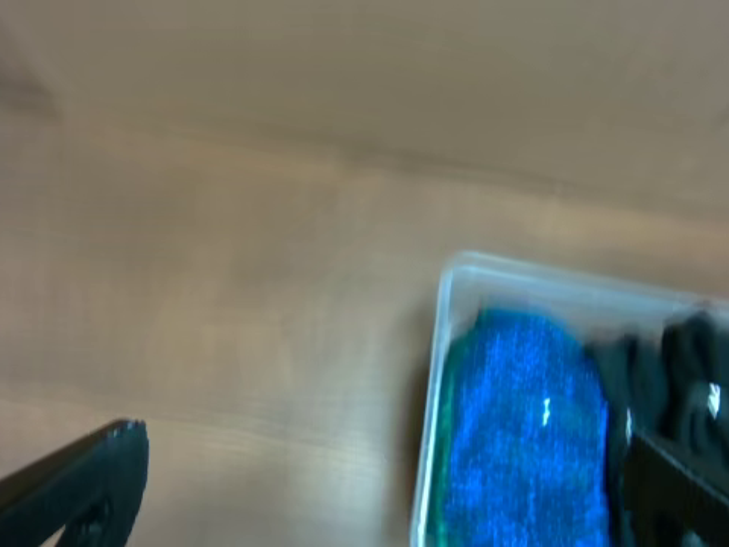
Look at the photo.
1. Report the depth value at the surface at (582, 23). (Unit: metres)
0.479 metres
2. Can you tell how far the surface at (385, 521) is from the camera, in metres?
0.502 metres
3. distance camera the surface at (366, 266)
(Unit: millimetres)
630 millimetres
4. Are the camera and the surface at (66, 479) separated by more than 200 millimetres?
no
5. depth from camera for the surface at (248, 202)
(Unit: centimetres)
66.2 centimetres
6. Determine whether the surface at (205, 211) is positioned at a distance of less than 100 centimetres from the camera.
yes
